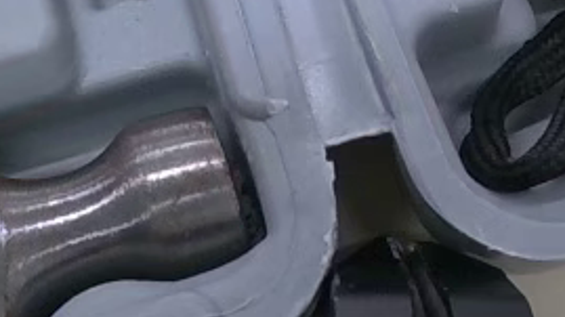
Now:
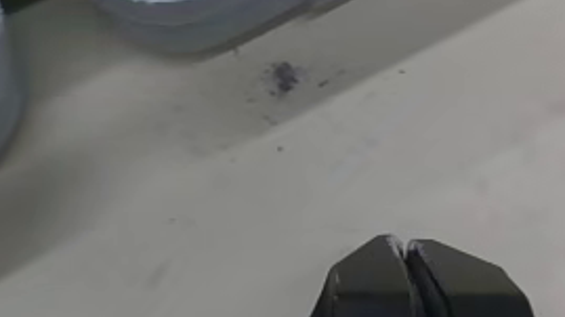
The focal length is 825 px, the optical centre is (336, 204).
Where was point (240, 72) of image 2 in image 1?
[542, 295]
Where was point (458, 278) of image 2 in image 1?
on the gripper
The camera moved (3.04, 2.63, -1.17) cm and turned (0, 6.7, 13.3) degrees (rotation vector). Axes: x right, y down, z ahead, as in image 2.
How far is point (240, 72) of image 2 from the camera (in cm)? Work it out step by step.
Same point in image 1: (542, 295)
Lens distortion: small
Corrected for the turn = (542, 295) rotated by (0, -6.7, -13.3) degrees = (458, 255)
Disparity in x = 458 - 240 = 218 px
Pixels from centre = 458 - 336 = 122 px
Depth = (focal length * move right - pixels from centre * move ahead) / disparity = (825 * 3.04 - 122 * (-1.17)) / 218 = (2508 - (-142.74)) / 218 = 2650.74 / 218 = 12.2 cm
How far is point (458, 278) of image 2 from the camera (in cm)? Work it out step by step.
Same point in image 1: it moves with the camera, so can't triangulate
Depth ≈ 8.4 cm
